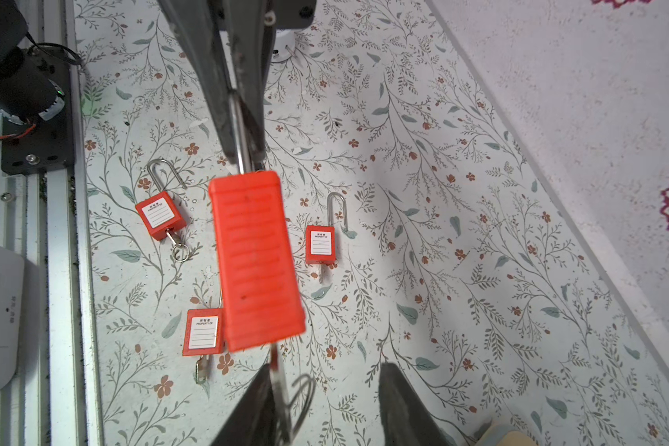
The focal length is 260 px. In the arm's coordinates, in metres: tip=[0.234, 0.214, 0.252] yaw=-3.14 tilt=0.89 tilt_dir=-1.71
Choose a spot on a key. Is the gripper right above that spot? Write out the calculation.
Key: pixel (278, 382)
Spot straight below the gripper: (292, 357)
Error right in the picture: about -0.017 m
Error up in the picture: about -0.001 m
Picture right, in the arm's axes = (cos(yaw), sin(yaw)) = (cos(-3.14), sin(-3.14)) = (-1.000, -0.002)
Picture up, in the arm's axes = (-sin(yaw), cos(yaw)) = (0.002, -1.000)
Move = error right * picture right + error up * picture up = -0.017 * (-1.000, -0.002) + (-0.001) * (0.002, -1.000) = (0.017, 0.001) m
Target = tip + move = (0.234, 0.214) + (0.017, 0.001) = (0.251, 0.215) m
Distance to move = sqrt(0.017^2 + 0.001^2) = 0.017 m
Lined up (within 0.02 m)? 0.017 < 0.02, so yes
